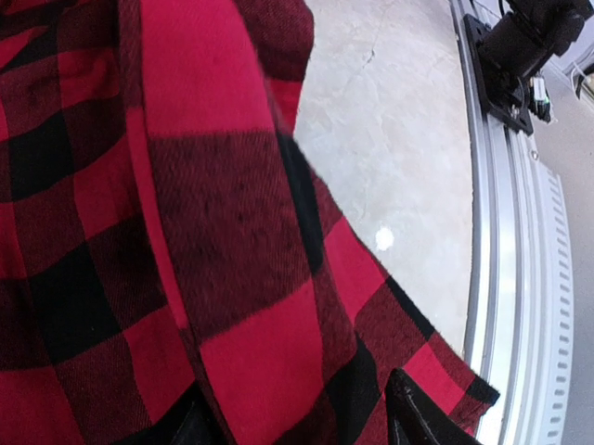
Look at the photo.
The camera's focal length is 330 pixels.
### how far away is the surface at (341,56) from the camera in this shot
22 centimetres.

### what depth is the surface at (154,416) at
11 centimetres.

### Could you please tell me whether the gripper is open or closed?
It is open.

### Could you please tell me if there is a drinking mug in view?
No, there isn't.

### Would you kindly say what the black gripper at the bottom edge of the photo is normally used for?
Grasping and holding objects.

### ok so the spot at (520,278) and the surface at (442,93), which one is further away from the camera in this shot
The surface at (442,93).

